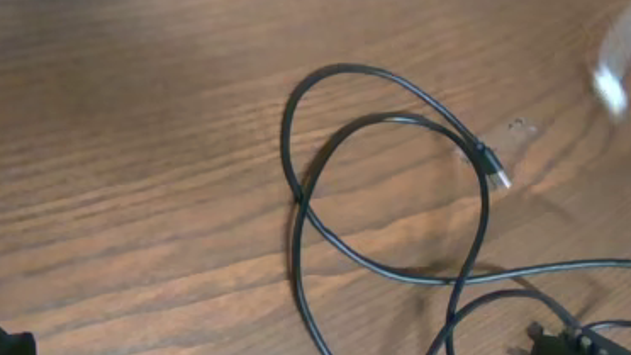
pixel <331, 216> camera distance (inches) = 12.7
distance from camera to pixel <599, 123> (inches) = 17.8
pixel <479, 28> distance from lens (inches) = 16.5
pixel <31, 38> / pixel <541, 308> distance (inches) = 13.8
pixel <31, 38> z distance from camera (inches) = 10.7
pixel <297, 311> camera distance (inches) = 11.7
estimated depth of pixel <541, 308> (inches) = 14.8
